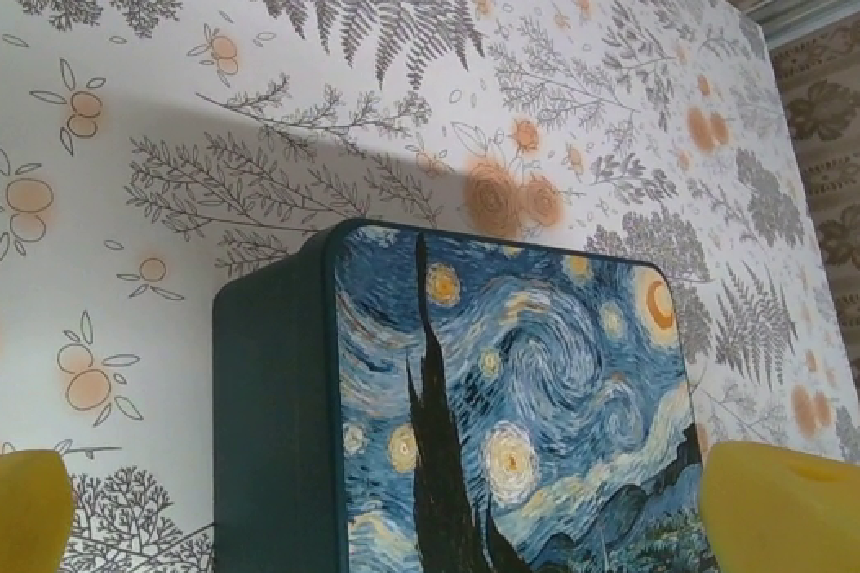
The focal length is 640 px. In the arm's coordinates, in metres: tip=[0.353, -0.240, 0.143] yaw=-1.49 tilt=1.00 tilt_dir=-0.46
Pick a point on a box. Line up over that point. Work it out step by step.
Box: pixel (498, 439)
Where the gripper would land: (115, 477)
Error right in the image ≈ 0.083 m
Error up in the image ≈ 0.009 m
Image right, in the arm's axes = (cos(yaw), sin(yaw)) = (cos(-1.49), sin(-1.49)) = (0.081, -0.997)
Image up, in the arm's axes = (-sin(yaw), cos(yaw)) = (0.997, 0.081)
Move = error right × image right + error up × image up = 0.083 × (0.081, -0.997) + 0.009 × (0.997, 0.081) = (0.016, -0.082) m
Goal = tip + move = (0.353, -0.240) + (0.016, -0.082) = (0.369, -0.322) m
Length of the move = √(0.016² + (-0.082)²) = 0.084 m
Lined up to begin with (within 0.02 m)? 0.084 ≥ 0.02, so no
